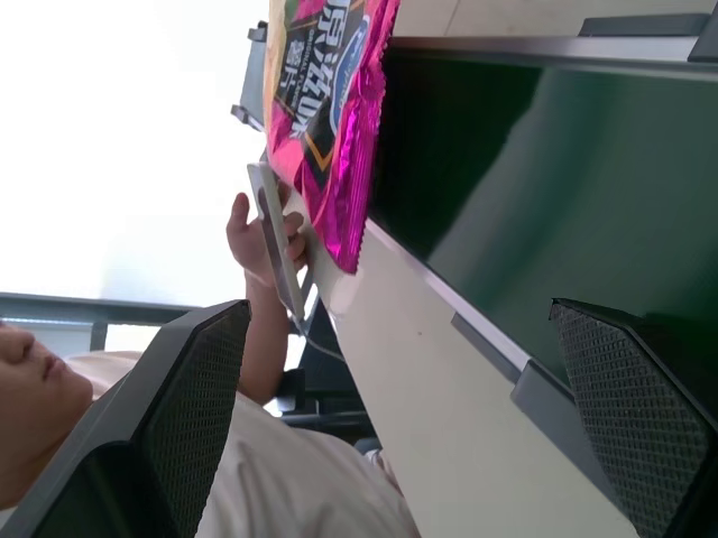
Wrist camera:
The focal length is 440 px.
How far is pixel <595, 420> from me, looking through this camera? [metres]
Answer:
The depth at pixel <595, 420> is 0.083 m.
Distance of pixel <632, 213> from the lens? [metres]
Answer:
Measured from the camera, pixel <632, 213> is 0.104 m away.
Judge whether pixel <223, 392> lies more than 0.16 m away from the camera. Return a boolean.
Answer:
false
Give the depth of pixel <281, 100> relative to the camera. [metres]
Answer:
From where the picture was taken, pixel <281, 100> is about 0.243 m away.
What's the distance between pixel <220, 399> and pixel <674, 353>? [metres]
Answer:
As the crow flies, pixel <220, 399> to pixel <674, 353> is 0.079 m.
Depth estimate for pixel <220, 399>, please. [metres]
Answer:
The camera sees pixel <220, 399> at a depth of 0.084 m.
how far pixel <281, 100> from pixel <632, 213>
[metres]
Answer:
The straight-line distance between pixel <281, 100> and pixel <632, 213> is 0.194 m.
